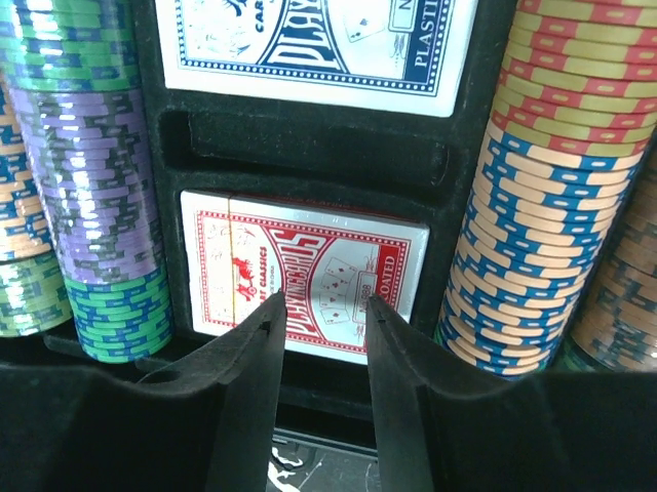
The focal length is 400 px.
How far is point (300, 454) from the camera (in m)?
0.249
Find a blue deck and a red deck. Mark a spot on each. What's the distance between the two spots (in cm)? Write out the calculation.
Blue deck: pixel (308, 41), depth ≈ 11.4 cm
Red deck: pixel (306, 276), depth ≈ 15.2 cm
Offset across the image ≈ 6.9 cm
Depth offset = 15.2 - 11.4 = 3.8 cm
Distance = √(offset across the image² + depth offset²) = √(6.9² + 3.8²) = 7.9 cm
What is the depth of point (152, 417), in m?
0.046
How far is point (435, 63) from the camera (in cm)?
11.1
